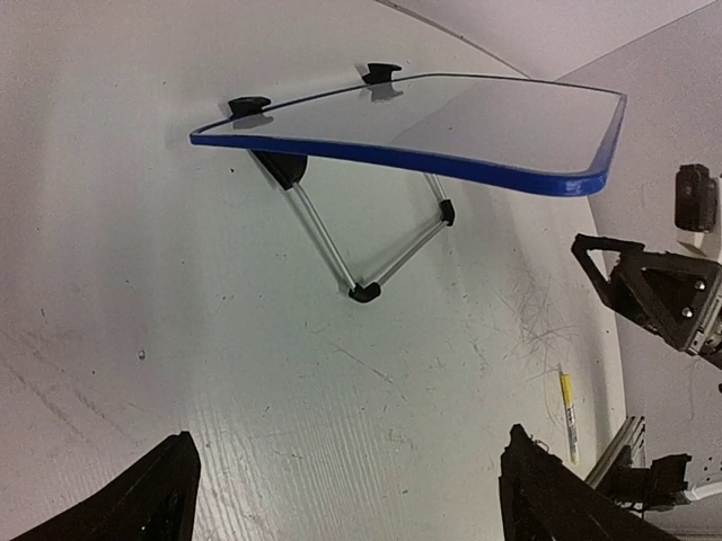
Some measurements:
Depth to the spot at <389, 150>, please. 118 mm.
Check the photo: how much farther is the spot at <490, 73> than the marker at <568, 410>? 84 mm.
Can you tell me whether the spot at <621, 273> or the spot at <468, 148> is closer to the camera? The spot at <468, 148>.
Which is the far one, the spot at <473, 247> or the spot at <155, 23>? The spot at <473, 247>.
